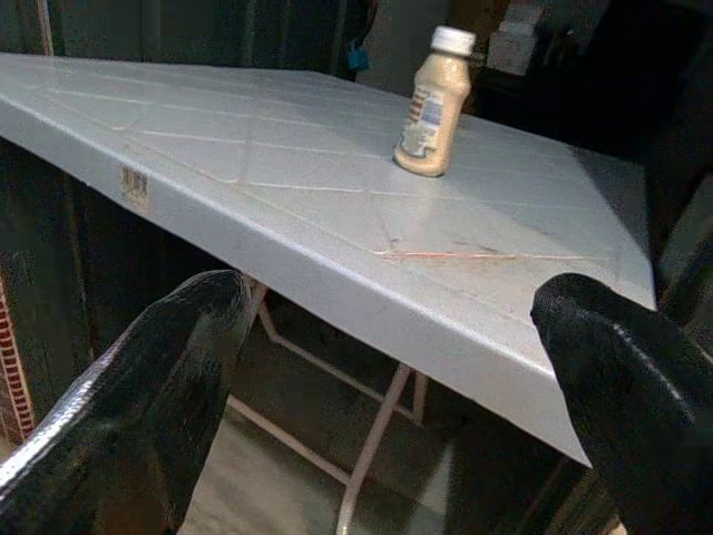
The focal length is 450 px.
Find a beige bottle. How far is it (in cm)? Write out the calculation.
Location: (441, 83)
Edge pixels: (413, 94), (460, 108)
Apparent size = √((460 - 413)² + (108 - 94)²) = 49 px
Real size ≈ 4.8 cm
Depth = focal length · real size / apparent size = 450 · 4.8 / 49 = 44.1 cm
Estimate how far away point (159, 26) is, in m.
0.729
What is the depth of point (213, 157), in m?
0.391
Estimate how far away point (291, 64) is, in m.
1.035
